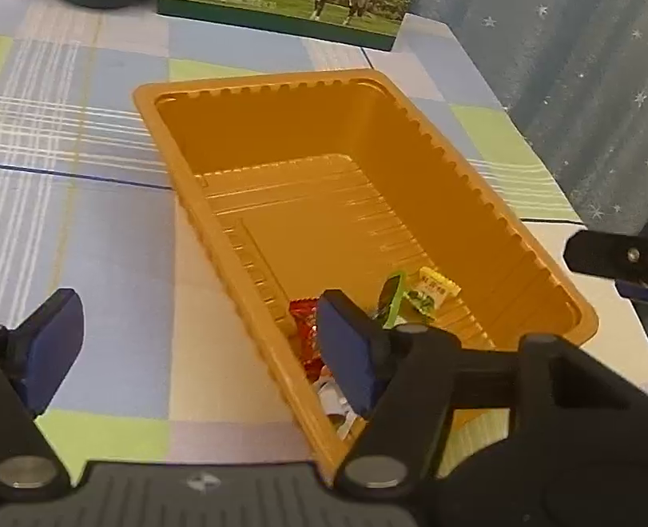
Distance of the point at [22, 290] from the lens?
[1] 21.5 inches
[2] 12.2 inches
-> [2] 12.2 inches
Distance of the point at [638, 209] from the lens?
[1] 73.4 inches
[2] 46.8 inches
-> [2] 46.8 inches
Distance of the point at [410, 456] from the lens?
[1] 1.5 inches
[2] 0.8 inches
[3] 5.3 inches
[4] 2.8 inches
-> [4] 2.8 inches
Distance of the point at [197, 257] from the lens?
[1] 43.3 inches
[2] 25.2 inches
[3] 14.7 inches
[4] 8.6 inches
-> [3] 14.7 inches
